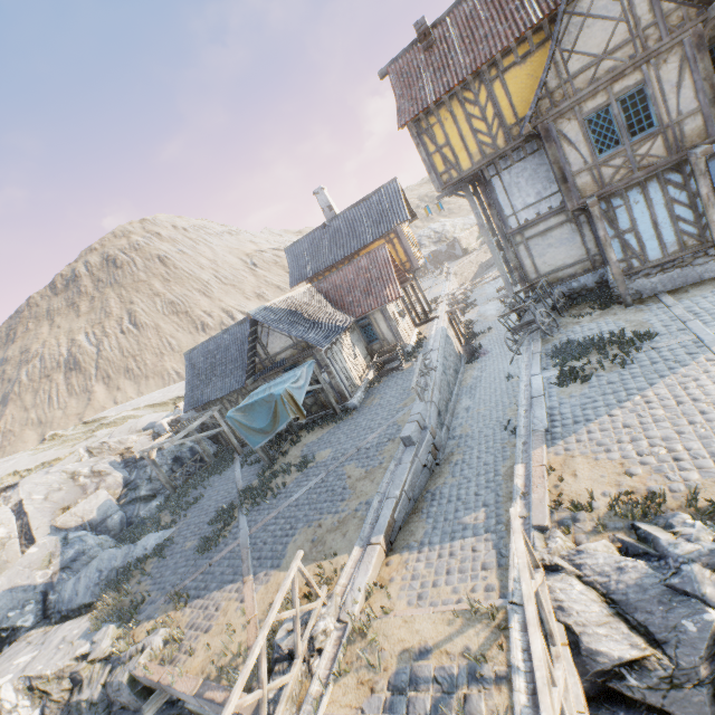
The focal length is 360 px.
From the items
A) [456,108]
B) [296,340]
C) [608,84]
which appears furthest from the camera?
[296,340]

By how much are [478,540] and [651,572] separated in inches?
119

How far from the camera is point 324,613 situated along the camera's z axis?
23.0 ft

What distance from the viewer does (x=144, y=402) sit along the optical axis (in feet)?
114

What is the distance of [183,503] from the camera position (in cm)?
1748

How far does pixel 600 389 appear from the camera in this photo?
9383 millimetres

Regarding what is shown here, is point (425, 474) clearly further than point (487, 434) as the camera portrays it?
No

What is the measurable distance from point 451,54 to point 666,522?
16692 millimetres

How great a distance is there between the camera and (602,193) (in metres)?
11.9

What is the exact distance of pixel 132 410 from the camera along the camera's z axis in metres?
33.4

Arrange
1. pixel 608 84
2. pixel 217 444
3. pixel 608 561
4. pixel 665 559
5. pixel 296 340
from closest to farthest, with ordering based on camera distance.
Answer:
pixel 665 559 < pixel 608 561 < pixel 608 84 < pixel 296 340 < pixel 217 444

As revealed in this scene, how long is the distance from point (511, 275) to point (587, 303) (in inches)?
189

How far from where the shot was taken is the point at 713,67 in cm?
1043

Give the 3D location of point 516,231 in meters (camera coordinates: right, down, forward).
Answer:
(6.90, -5.45, 15.49)

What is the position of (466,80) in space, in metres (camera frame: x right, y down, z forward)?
(4.13, -10.48, 13.55)

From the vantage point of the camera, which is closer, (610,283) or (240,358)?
(610,283)

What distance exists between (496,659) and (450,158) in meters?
16.0

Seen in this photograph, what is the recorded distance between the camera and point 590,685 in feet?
15.3

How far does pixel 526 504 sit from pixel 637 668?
2929 mm

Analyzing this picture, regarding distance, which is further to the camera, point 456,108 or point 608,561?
point 456,108

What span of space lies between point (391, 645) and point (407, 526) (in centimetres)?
319

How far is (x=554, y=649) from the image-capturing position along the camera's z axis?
453 cm

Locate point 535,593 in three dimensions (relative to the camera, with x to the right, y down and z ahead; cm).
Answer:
(242, 321, 485)
